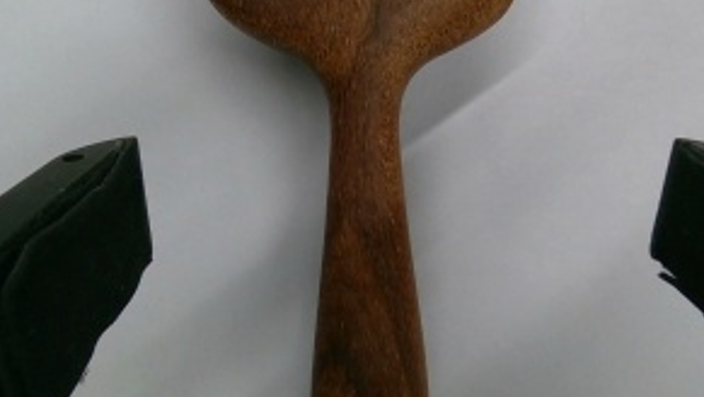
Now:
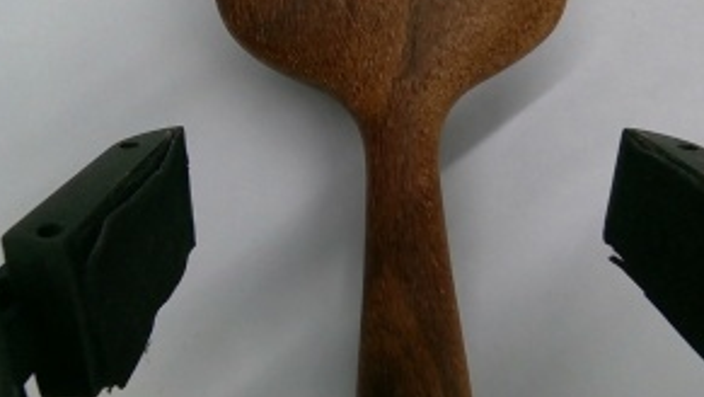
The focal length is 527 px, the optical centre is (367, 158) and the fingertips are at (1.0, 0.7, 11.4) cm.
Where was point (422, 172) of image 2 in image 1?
[383, 133]
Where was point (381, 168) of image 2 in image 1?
[344, 127]
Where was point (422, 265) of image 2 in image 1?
[380, 221]
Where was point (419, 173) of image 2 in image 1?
[380, 133]
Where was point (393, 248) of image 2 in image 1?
[353, 204]
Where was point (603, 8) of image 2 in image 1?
[554, 5]
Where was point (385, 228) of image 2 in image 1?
[347, 185]
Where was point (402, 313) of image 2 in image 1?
[359, 269]
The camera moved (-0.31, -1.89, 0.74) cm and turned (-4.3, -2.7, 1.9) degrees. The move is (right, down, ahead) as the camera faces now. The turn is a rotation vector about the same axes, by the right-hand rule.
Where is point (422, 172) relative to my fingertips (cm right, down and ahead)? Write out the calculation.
Same point in image 1: (383, 133)
Lens distortion: small
With the camera's turn undone = (383, 133) rotated by (4.3, 2.7, -1.9) degrees = (407, 92)
Shift in y = 92 - 172 = -80 px
Pixels from centre = 92 - 158 = -66 px
Depth = (focal length · move down - pixels from centre · move ahead) / shift = (527 · (-1.89) - (-66) · 0.74) / (-80) = (-996.03 - (-48.84)) / (-80) = -947.19 / (-80) = 11.8 cm
Right of the camera = (x - centre x) · depth / focal length = (422 - 367) · 11.8 / 527 = 1.2 cm
Down from the camera = (y - centre y) · depth / focal length = (172 - 158) · 11.8 / 527 = 0.3 cm
Offset = (right, down, depth) - fingertips = (1.2, 0.3, 11.8) - (1.0, 0.7, 11.4) = (0.2, -0.4, 0.4) cm
Would the fingertips close on that exact spot? maybe
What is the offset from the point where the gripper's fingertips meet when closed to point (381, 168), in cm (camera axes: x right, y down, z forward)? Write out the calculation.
Same point in image 1: (344, 127)
Lens distortion: small
With the camera's turn undone = (344, 127) rotated by (4.3, 2.7, -1.9) degrees = (367, 87)
Shift in y = 87 - 168 = -81 px
Pixels from centre = 87 - 158 = -71 px
Depth = (focal length · move down - pixels from centre · move ahead) / shift = (527 · (-1.89) - (-71) · 0.74) / (-81) = (-996.03 - (-52.54)) / (-81) = -943.49 / (-81) = 11.6 cm
Right of the camera = (x - centre x) · depth / focal length = (381 - 367) · 11.6 / 527 = 0.3 cm
Down from the camera = (y - centre y) · depth / focal length = (168 - 158) · 11.6 / 527 = 0.2 cm
Offset = (right, down, depth) - fingertips = (0.3, 0.2, 11.6) - (1.0, 0.7, 11.4) = (-0.7, -0.5, 0.2) cm
Would the fingertips close on that exact spot? yes
